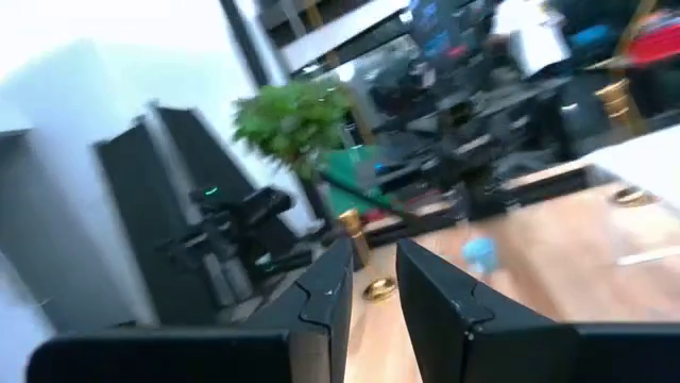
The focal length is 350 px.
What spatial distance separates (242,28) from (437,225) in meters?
0.626

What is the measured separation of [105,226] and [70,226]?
216 millimetres

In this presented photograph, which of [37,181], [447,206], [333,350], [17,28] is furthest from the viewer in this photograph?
[37,181]

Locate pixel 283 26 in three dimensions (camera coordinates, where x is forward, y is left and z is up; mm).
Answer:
(3643, 678, 1799)

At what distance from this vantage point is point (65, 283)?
2.157 metres

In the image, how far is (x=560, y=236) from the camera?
1.847 ft

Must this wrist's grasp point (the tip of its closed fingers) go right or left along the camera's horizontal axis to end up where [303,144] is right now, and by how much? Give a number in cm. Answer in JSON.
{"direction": "left", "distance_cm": 9.4}

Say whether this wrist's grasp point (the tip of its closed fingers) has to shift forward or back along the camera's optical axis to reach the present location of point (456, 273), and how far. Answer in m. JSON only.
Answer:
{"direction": "back", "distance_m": 0.031}

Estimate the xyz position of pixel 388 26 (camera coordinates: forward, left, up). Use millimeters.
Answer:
(3493, -422, 1724)

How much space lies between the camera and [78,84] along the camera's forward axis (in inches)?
78.02

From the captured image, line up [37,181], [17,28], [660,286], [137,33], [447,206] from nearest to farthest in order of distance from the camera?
[660,286], [447,206], [17,28], [37,181], [137,33]

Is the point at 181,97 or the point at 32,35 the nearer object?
the point at 32,35

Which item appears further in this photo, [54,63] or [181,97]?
[181,97]

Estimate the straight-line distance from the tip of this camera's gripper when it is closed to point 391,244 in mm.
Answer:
719

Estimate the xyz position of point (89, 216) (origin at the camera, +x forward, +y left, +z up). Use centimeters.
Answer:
(210.0, 158.6, -13.0)

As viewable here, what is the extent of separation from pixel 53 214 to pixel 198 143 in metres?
1.223

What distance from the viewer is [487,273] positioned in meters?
0.549

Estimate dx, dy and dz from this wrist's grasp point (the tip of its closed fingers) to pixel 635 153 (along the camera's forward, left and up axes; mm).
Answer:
(252, -296, 63)

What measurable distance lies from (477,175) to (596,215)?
0.728 feet

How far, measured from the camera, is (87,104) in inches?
78.81

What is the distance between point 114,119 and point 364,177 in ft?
5.420

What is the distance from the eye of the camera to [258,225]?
97.0 centimetres

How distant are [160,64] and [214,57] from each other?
453 millimetres

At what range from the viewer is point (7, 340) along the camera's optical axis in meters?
1.787

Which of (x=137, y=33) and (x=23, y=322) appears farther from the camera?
(x=137, y=33)

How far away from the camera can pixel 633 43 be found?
6.676 feet

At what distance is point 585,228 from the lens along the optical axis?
556 mm
